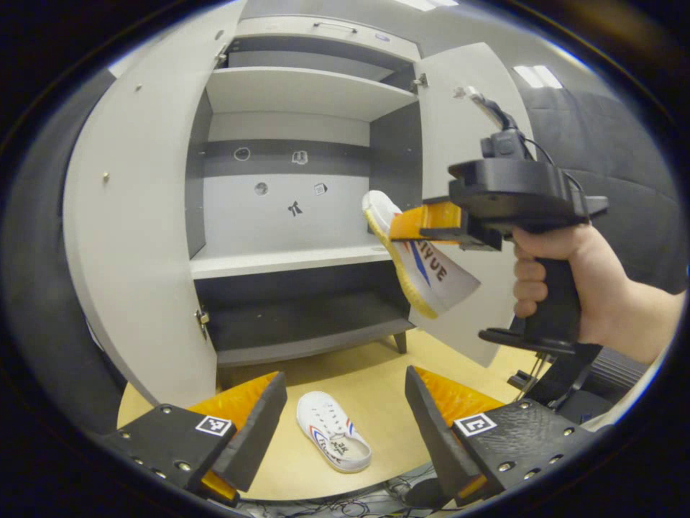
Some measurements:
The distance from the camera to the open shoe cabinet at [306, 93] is 16 inches.
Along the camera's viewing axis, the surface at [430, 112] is 15 inches out.
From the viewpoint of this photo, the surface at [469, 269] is 15 inches away.
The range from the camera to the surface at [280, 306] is 23 inches.
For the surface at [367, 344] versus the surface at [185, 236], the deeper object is the surface at [367, 344].
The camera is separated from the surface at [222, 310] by 21 inches.
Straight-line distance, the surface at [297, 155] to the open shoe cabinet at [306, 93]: 8 inches.
